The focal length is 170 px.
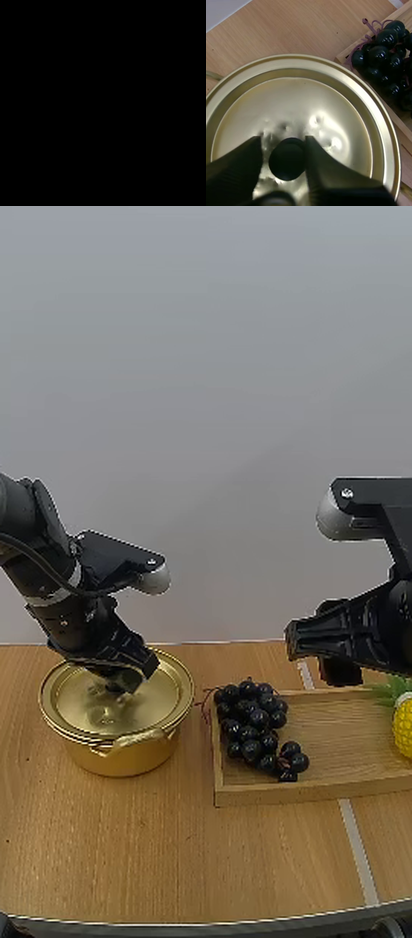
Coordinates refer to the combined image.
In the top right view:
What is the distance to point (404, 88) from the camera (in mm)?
178

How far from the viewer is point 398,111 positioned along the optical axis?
0.672ft

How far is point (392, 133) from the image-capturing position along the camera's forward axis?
13.7cm

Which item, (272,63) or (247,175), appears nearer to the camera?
(247,175)

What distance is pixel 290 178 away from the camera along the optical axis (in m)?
0.105

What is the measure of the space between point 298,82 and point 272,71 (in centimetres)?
2.5

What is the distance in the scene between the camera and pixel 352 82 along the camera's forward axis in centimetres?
14.3

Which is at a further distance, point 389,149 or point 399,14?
point 399,14

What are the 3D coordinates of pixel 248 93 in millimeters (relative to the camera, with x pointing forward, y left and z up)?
(142, 52, 8)

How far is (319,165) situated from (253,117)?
0.080 m

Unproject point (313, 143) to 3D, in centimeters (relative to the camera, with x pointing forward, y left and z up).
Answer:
(10.9, -0.3, -2.6)

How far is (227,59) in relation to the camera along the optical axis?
0.725 ft

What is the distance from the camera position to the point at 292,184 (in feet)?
0.392

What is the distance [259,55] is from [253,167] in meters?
0.162

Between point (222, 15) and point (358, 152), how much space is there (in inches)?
9.70

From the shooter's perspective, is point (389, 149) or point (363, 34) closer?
point (389, 149)

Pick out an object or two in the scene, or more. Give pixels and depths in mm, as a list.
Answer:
- lid knob (286, 158): 106 mm

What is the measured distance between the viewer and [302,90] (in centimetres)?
14.4
